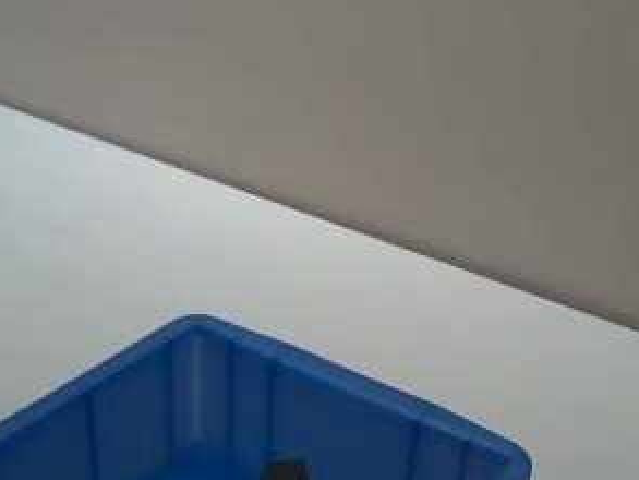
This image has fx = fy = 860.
When the spot at pixel [637, 127] and the spot at pixel [339, 208] are compared by camera distance, the farther is the spot at pixel [339, 208].
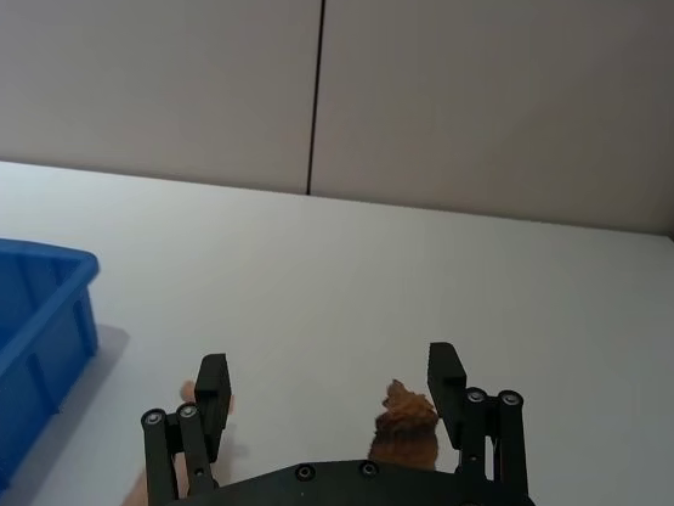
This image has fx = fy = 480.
When the spot at pixel [424, 117] and the spot at pixel [396, 338] are compared by camera distance, the farther is the spot at pixel [424, 117].
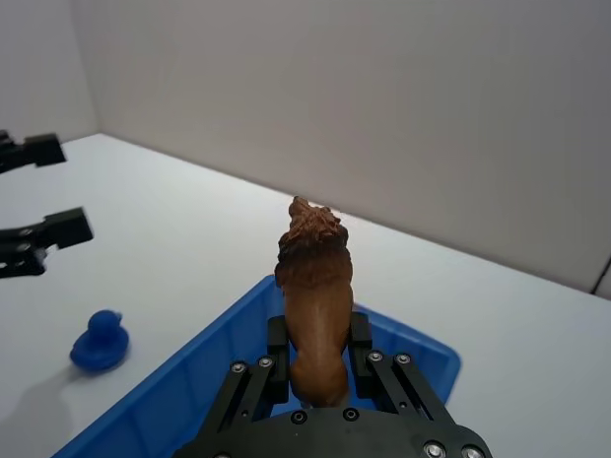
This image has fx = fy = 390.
When the spot at pixel [277, 235] and the spot at pixel [31, 347] are compared by camera distance, the farther is the spot at pixel [277, 235].
